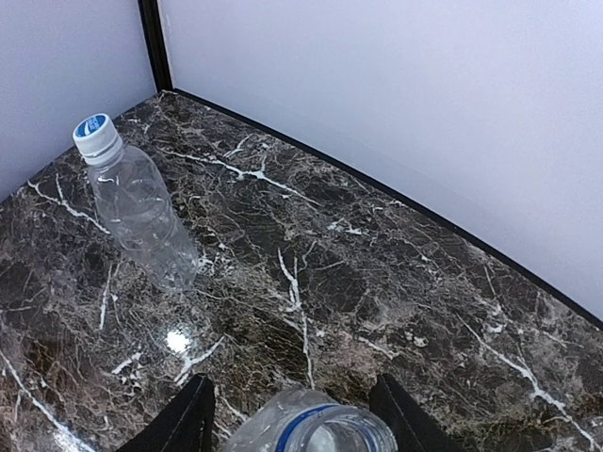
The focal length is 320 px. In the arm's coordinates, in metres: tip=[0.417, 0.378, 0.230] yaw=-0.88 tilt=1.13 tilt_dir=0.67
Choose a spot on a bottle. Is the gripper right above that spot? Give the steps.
Bottle: pixel (133, 201)
Where the gripper would land: (284, 428)
Error right in the picture ~ -0.120 m
Error up in the picture ~ 0.138 m
Picture right, in the arm's axes = (cos(yaw), sin(yaw)) = (cos(-0.88), sin(-0.88)) = (0.637, -0.771)
Picture up, in the arm's axes = (-sin(yaw), cos(yaw)) = (0.771, 0.637)
Move = error right * picture right + error up * picture up = -0.120 * (0.637, -0.771) + 0.138 * (0.771, 0.637) = (0.030, 0.180) m
Target = tip + move = (0.417, 0.378) + (0.030, 0.180) = (0.447, 0.558) m
Length of the move = sqrt(0.030**2 + 0.180**2) = 0.182 m
Lined up (within 0.02 m)? 0.182 >= 0.02, so no
